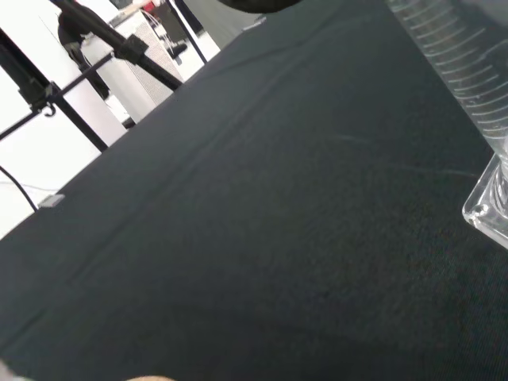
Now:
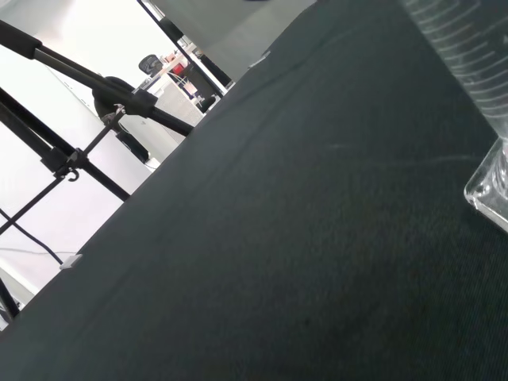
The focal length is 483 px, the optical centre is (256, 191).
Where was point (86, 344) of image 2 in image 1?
[88, 284]
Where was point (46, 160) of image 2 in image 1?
[24, 91]
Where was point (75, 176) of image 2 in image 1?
[51, 112]
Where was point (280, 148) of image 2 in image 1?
[286, 127]
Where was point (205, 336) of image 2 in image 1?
[222, 294]
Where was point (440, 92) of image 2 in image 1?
[450, 107]
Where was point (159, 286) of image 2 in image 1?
[164, 240]
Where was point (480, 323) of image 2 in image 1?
[482, 315]
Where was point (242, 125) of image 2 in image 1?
[240, 93]
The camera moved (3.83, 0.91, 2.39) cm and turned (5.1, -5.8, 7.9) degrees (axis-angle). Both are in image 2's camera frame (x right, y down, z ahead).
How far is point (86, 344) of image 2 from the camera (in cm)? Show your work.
Same point in image 1: (88, 284)
Lens distortion: small
With the camera's turn undone = (88, 284) rotated by (-5.1, 5.8, -7.9) degrees = (155, 345)
Disparity in x = 155 - 86 = 69 px
Pixels from centre = 155 - 256 = -101 px
Depth = (focal length · move right - pixels from centre · move ahead) / disparity = (483 · 3.83 - (-101) · 2.39) / 69 = (1849.89 - (-241.39)) / 69 = 2091.28 / 69 = 30.3 cm
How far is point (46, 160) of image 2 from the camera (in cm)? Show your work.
Same point in image 1: (24, 91)
Lens distortion: small
With the camera's turn undone = (24, 91) rotated by (-5.1, 5.8, -7.9) degrees = (76, 166)
Disparity in x = 76 - 46 = 30 px
Pixels from centre = 76 - 256 = -180 px
Depth = (focal length · move right - pixels from centre · move ahead) / disparity = (483 · 3.83 - (-180) · 2.39) / 30 = (1849.89 - (-430.2)) / 30 = 2280.09 / 30 = 76.0 cm
